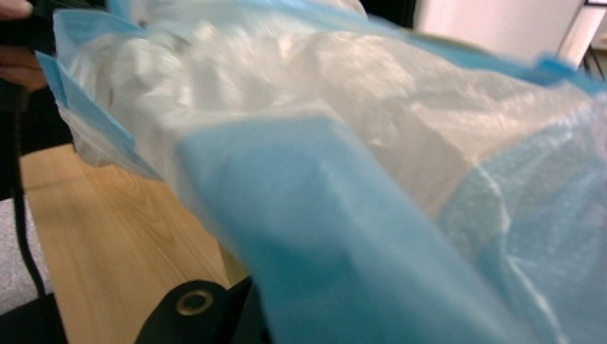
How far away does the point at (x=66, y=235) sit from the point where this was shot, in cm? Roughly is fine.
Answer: 32
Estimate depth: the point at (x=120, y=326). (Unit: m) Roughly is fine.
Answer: 0.24
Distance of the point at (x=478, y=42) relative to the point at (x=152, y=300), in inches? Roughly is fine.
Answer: 72
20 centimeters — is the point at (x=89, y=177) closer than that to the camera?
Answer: no
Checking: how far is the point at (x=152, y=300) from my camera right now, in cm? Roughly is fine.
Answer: 26
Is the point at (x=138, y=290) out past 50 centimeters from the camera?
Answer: no
